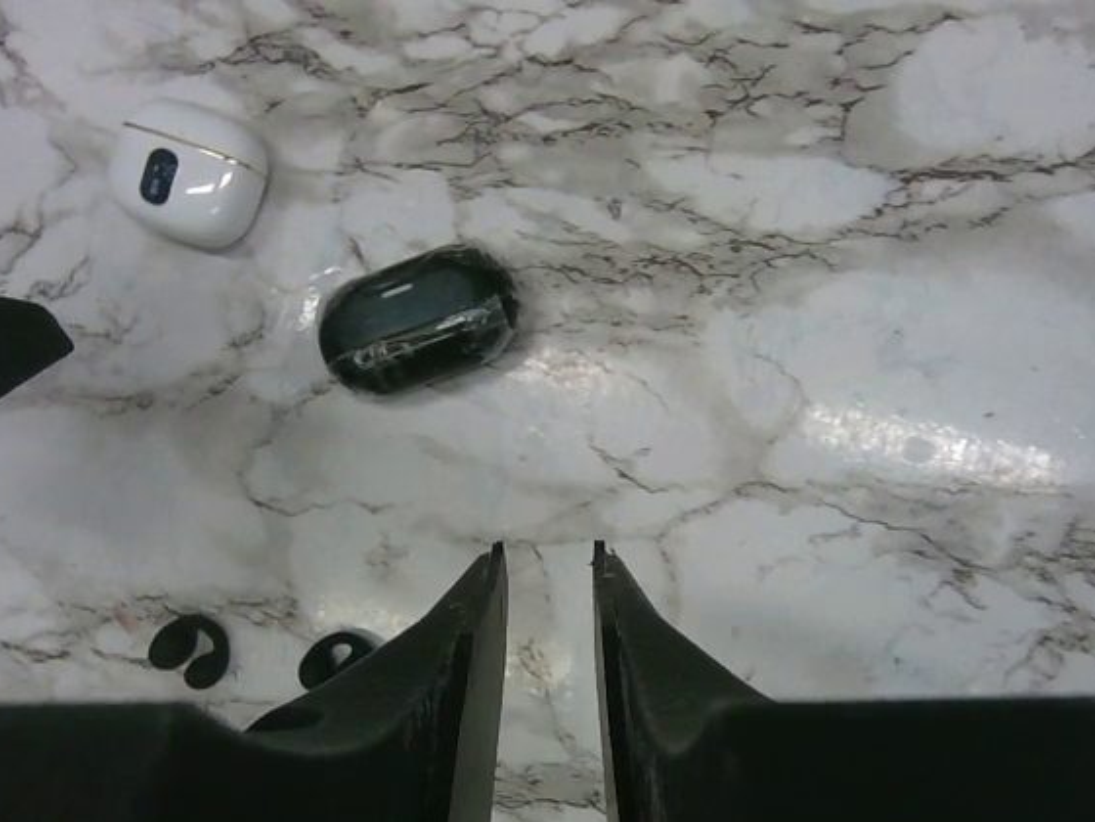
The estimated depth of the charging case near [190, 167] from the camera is 25.3 cm.
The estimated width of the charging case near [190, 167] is 5.1 cm.
